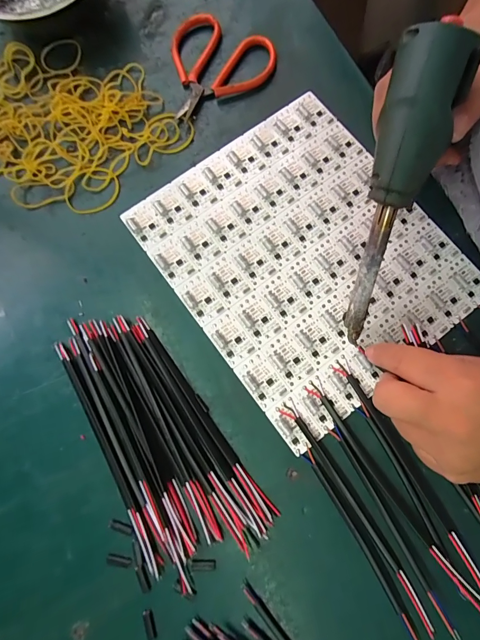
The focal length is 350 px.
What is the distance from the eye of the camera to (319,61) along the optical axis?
30.9cm

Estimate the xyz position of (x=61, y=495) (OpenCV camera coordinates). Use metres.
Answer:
(-0.118, 0.122, 0.266)

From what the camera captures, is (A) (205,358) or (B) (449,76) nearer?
(B) (449,76)

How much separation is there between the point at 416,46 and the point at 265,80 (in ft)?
0.601

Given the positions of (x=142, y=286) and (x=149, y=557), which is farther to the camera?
(x=142, y=286)

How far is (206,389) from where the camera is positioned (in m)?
0.269

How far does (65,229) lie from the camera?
313mm

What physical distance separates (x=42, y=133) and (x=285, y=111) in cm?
21.4

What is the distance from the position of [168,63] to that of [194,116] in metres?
0.062

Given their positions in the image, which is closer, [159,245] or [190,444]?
[190,444]

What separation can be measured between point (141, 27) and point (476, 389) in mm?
416

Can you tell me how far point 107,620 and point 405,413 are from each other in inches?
9.26

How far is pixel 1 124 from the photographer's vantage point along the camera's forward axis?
0.322 m

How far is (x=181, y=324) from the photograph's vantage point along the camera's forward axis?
0.921 ft

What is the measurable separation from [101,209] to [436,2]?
1.058 m

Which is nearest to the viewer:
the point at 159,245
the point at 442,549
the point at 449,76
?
the point at 449,76

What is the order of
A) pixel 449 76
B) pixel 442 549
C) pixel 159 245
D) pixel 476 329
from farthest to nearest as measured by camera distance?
pixel 159 245, pixel 476 329, pixel 442 549, pixel 449 76

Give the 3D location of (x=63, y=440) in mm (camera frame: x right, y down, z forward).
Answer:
(-120, 86, 272)

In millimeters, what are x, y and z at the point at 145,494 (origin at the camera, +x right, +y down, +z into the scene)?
(-61, 121, 257)

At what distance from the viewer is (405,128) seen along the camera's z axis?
0.169 meters

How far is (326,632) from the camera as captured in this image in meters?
0.225

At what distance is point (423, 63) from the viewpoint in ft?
0.508

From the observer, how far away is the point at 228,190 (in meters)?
0.298
